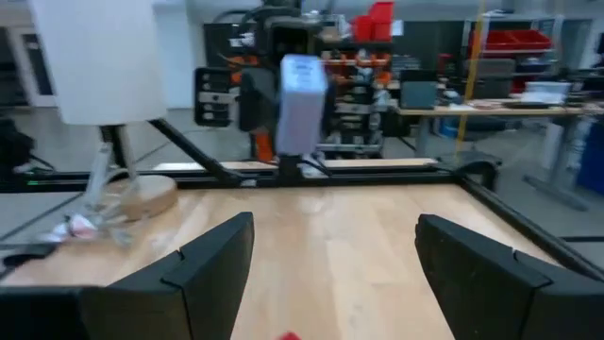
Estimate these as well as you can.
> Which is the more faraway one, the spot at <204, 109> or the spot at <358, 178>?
The spot at <358, 178>
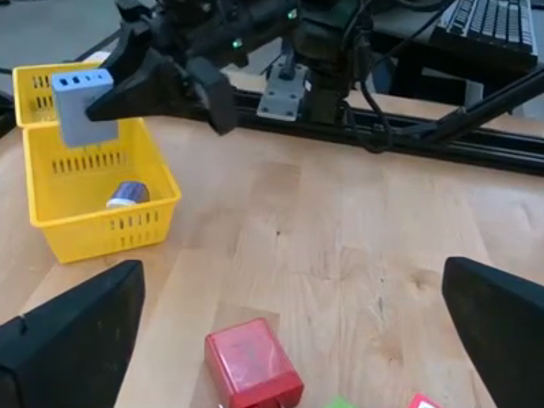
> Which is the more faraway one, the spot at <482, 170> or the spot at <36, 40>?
The spot at <36, 40>
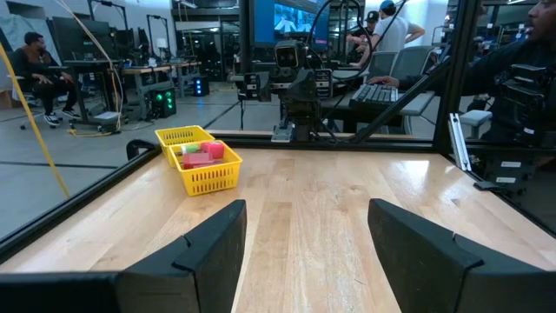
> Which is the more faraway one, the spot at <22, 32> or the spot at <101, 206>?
The spot at <22, 32>
